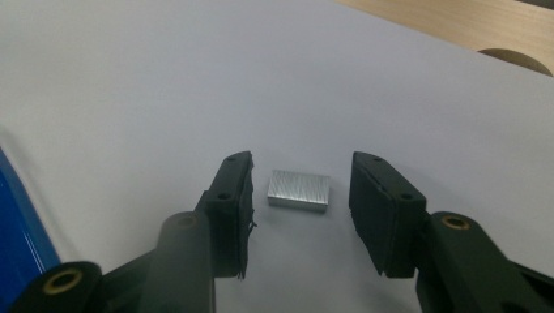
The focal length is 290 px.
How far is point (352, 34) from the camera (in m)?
0.169
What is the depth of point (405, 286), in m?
0.099
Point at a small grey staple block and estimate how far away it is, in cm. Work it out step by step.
Pixel: (298, 191)
Opposite edges: (270, 187), (328, 194)
Apparent size = sqrt((328 - 270)^2 + (194 - 187)^2) = 58 px
Physical size ≈ 2.3 cm
Distance from the camera = focal length * physical size / apparent size = 290 * 2.3 / 58 = 11.5 cm
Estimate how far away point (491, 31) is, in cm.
19.3
